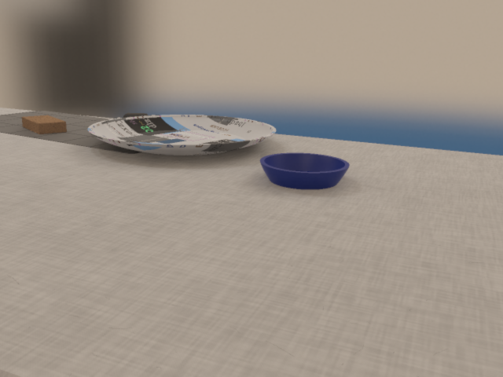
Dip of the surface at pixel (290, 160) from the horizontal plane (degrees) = 62°
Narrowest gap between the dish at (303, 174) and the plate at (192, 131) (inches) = 2 inches
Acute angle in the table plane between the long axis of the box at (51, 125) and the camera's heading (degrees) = 41°
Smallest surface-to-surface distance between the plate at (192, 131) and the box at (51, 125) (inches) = 3 inches
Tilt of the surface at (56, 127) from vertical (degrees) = 0°
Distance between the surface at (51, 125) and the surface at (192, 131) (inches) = 9 inches
